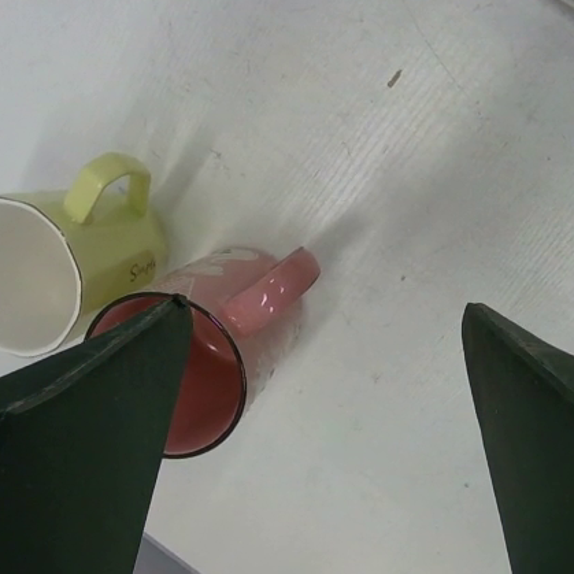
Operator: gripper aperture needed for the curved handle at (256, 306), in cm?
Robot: 1.9 cm
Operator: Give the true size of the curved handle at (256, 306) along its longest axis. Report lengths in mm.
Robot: 52 mm
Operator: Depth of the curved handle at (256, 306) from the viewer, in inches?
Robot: 10.0 in
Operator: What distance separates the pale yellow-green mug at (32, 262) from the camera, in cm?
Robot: 29.3 cm
